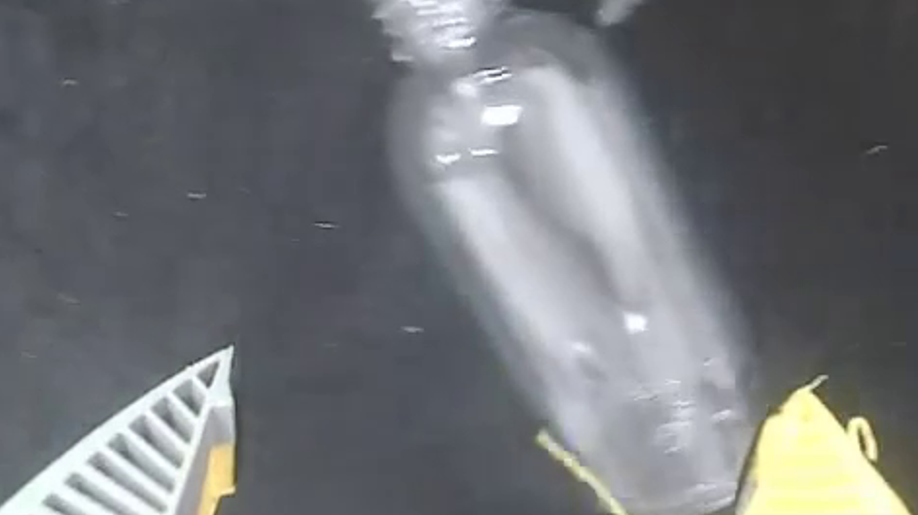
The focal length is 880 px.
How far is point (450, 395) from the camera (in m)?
0.197
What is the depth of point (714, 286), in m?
0.187
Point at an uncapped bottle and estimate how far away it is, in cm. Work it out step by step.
Location: (566, 284)
Opposite edges: (464, 296), (668, 172)
Apparent size = sqrt((668 - 464)^2 + (296 - 172)^2) = 239 px
Physical size ≈ 4.8 cm
Depth = focal length * physical size / apparent size = 880 * 4.8 / 239 = 17.7 cm
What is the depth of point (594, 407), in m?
0.196
